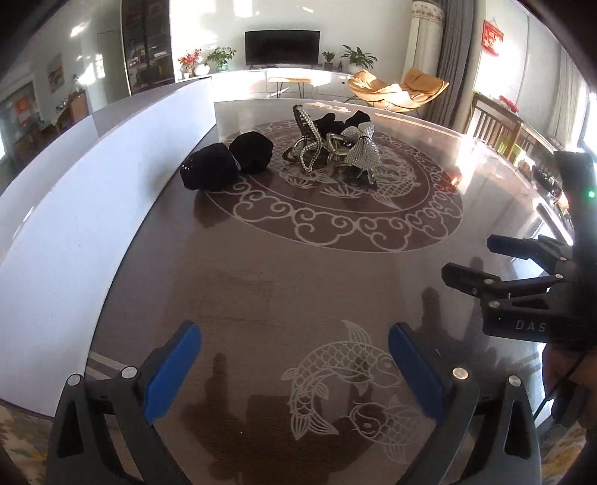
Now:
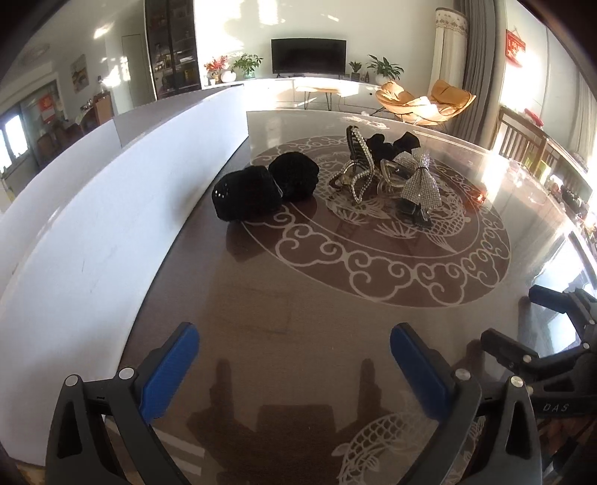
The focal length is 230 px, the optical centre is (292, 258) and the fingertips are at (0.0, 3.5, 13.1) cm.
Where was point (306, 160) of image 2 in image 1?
[262, 138]
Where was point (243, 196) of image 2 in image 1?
[206, 170]
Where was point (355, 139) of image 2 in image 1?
[301, 116]
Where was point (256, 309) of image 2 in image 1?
[214, 255]
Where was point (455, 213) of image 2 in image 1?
[404, 179]
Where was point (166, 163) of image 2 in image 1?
[140, 148]
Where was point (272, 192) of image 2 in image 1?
[231, 166]
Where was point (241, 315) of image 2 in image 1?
[202, 261]
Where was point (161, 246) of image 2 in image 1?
[136, 217]
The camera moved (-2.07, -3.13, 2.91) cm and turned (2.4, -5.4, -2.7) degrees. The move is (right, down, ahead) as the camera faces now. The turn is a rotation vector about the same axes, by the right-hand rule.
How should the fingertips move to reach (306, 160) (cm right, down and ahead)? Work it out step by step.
In image 1: (262, 138)
Lens distortion: too large to triangulate
Depth ≈ 21.2 cm
Right of the camera ≈ 1.4 cm
Down from the camera ≈ -9.7 cm
Offset = (right, down, depth) − fingertips = (1.4, -9.7, 21.2) − (0.0, 3.5, 13.1) = (1.4, -13.2, 8.1) cm
If I closed now, would that point be between the fingertips? no
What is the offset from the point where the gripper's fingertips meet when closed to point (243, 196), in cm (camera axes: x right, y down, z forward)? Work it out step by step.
In image 1: (206, 170)
Lens distortion: too large to triangulate
Depth ≈ 17.7 cm
Right of the camera ≈ -4.0 cm
Down from the camera ≈ -5.0 cm
Offset = (right, down, depth) − fingertips = (-4.0, -5.0, 17.7) − (0.0, 3.5, 13.1) = (-4.0, -8.5, 4.6) cm
If I closed now, would that point be between the fingertips? no
